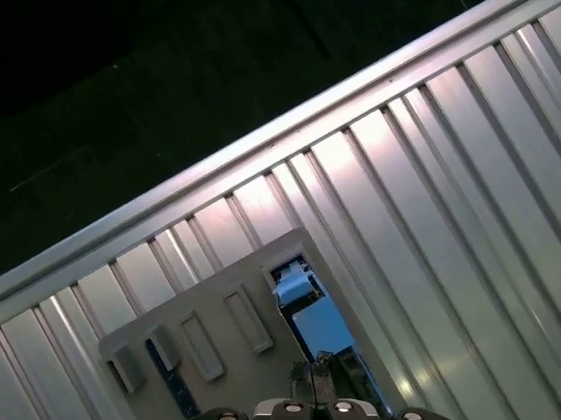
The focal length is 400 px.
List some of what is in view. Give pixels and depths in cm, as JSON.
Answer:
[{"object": "disk", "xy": [310, 319], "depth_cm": 18.9}, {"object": "plate", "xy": [207, 340], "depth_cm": 32.8}]

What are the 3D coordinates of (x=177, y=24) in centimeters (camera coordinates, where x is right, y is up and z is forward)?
(-30.6, 55.1, 117.7)

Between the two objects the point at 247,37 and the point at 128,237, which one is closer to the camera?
the point at 128,237

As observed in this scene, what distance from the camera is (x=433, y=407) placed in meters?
0.339

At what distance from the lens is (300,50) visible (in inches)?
46.19

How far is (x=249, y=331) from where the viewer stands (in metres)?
0.329

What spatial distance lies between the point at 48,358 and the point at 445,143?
0.399m

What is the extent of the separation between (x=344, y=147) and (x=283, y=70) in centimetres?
89.2

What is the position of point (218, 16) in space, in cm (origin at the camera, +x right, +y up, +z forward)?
(-18.5, 57.6, 117.9)

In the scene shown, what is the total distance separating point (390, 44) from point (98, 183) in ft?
3.145

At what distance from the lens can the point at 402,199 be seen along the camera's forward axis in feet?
1.142

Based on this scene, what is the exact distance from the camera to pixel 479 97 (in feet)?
1.159

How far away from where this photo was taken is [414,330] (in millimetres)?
343

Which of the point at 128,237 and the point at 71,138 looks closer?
the point at 128,237

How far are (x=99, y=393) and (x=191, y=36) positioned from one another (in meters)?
1.078

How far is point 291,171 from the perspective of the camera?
352mm

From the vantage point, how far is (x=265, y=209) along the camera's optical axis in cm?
34.9

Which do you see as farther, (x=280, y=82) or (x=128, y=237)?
(x=280, y=82)
